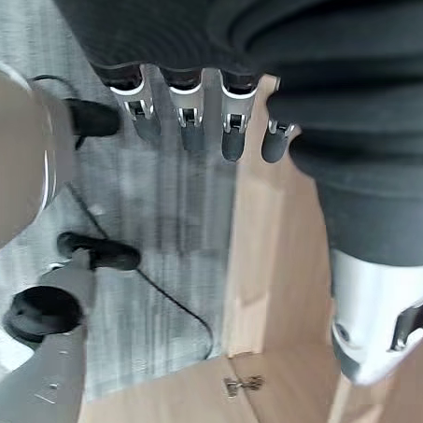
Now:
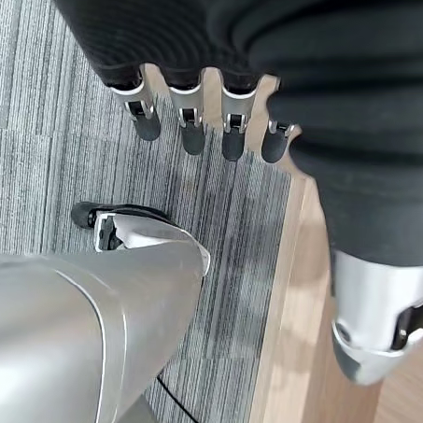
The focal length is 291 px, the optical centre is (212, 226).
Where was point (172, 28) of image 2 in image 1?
on the gripper
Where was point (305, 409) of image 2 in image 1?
[273, 285]
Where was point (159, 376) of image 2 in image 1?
[138, 268]
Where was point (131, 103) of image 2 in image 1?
on the gripper
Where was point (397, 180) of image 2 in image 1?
on the gripper
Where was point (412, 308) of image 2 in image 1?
on the gripper
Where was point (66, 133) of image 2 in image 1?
out of view
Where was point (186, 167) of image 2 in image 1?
hidden
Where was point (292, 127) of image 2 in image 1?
on the gripper
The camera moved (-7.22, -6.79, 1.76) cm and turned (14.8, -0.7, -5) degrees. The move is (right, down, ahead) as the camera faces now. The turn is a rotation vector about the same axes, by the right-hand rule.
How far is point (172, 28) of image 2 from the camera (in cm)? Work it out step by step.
In image 1: it moves with the camera, so can't triangulate
Depth by eye ≈ 6.5 cm
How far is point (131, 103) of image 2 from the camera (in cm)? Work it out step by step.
In image 1: it moves with the camera, so can't triangulate
Depth by eye ≈ 14.2 cm
